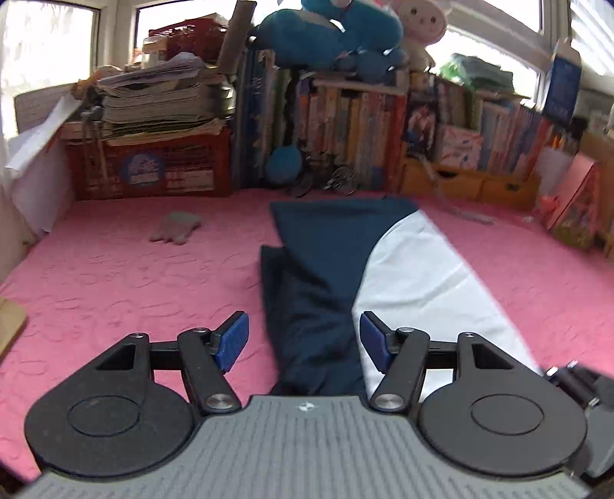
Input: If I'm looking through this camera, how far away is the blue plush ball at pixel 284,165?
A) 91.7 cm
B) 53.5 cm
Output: B) 53.5 cm
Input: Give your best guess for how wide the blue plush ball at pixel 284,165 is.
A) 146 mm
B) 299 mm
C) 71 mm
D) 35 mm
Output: C) 71 mm
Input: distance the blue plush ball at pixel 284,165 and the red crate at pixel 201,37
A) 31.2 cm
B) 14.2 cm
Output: A) 31.2 cm
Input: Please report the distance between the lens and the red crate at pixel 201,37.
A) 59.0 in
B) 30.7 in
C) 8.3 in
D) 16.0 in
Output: D) 16.0 in
